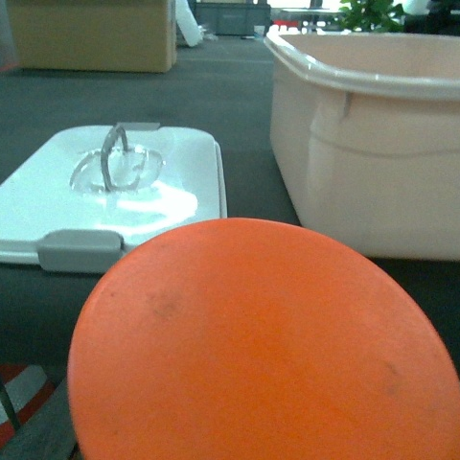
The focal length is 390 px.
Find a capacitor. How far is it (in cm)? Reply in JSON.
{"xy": [264, 344], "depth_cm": 6.5}
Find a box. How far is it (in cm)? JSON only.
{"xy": [379, 145], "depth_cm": 24.6}
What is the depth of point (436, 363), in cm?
6.5
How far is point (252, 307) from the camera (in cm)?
7.0
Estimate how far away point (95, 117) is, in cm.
71.1
